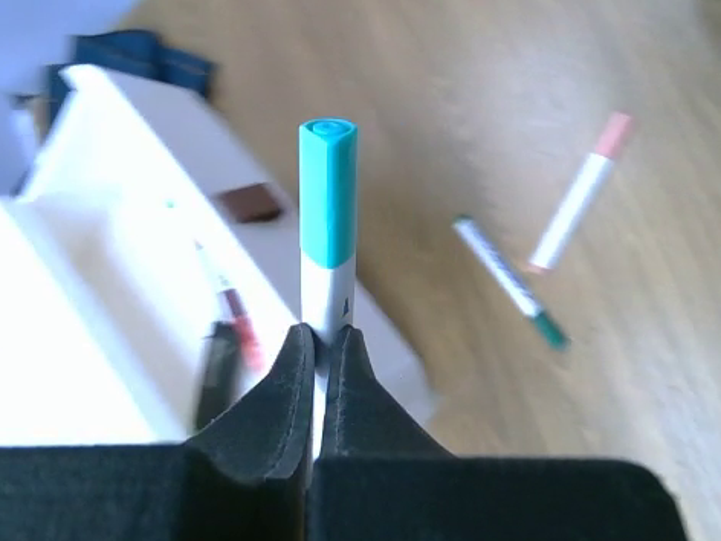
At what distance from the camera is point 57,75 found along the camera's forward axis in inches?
26.98

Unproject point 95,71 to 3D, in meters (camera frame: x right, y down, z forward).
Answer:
(-0.151, -0.113, 0.335)

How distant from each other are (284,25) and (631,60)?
296mm

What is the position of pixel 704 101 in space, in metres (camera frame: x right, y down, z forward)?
(0.218, -0.107, 0.375)

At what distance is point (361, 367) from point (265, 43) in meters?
0.497

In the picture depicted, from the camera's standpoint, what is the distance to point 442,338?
1.590ft

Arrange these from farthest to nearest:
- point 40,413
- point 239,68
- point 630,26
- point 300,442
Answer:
point 239,68
point 630,26
point 40,413
point 300,442

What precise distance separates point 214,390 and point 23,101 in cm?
62.2

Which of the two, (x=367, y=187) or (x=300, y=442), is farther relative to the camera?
(x=367, y=187)

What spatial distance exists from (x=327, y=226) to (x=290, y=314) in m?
0.159

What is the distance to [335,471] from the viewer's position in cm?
3.4

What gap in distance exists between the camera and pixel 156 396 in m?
0.320

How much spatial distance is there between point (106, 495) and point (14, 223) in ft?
1.232

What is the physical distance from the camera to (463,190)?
463mm

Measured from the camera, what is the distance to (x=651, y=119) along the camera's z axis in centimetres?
39.2

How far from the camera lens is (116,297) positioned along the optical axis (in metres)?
0.425

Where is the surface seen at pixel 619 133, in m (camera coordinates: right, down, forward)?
(0.174, -0.092, 0.402)

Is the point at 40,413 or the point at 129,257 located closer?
the point at 40,413

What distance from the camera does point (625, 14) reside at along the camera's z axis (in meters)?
0.393

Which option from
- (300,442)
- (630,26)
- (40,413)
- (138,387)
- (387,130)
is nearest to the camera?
(300,442)

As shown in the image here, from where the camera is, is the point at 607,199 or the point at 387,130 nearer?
the point at 607,199

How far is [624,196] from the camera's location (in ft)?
1.329

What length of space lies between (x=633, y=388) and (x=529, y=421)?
8.0 cm
